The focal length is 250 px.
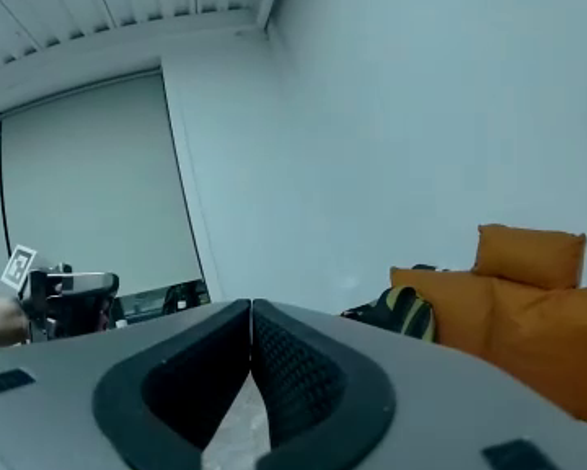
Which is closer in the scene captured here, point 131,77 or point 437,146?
point 437,146

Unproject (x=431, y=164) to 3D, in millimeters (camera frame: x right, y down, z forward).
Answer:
(542, -255, 884)

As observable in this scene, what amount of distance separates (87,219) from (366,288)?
6.445 feet

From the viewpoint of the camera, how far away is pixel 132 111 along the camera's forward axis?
1.44 m

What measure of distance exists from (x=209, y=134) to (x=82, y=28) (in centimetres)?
131.5

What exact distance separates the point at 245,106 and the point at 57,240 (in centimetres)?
174.1

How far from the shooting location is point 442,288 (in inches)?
31.71

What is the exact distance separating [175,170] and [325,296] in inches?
56.28

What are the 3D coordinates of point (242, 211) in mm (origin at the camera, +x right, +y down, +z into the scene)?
(-342, -154, 1618)

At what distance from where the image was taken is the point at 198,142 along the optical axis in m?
1.49

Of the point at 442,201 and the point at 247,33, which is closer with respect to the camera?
the point at 442,201

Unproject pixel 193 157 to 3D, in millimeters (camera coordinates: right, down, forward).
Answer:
(-666, -506, 1488)

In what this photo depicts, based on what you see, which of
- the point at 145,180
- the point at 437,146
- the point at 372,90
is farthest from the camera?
the point at 145,180

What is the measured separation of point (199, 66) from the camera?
1445 mm

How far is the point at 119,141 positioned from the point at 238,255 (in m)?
1.22

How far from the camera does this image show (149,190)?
5.041 ft

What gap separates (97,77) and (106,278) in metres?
2.03

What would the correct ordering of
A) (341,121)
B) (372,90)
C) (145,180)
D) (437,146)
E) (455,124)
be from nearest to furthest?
(455,124)
(437,146)
(372,90)
(341,121)
(145,180)

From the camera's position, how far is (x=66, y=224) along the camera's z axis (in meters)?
1.36

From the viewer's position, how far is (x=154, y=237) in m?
1.57

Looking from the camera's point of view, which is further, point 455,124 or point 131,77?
point 131,77

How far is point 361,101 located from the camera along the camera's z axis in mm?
1105

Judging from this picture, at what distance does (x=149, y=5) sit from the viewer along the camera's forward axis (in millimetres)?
1067
